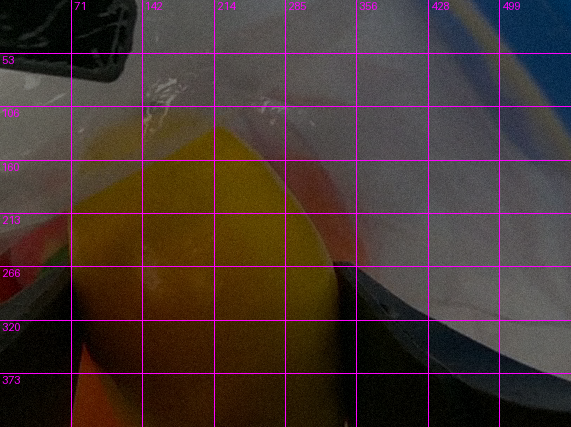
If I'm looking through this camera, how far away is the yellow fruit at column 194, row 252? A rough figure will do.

11 centimeters

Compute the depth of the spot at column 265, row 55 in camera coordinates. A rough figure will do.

29 centimeters

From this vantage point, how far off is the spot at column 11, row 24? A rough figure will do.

6 centimeters

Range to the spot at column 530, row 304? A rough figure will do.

31 centimeters

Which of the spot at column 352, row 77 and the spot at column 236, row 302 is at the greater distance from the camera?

the spot at column 352, row 77

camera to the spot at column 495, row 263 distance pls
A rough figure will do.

31 centimeters

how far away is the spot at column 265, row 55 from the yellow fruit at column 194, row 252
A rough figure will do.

20 centimeters

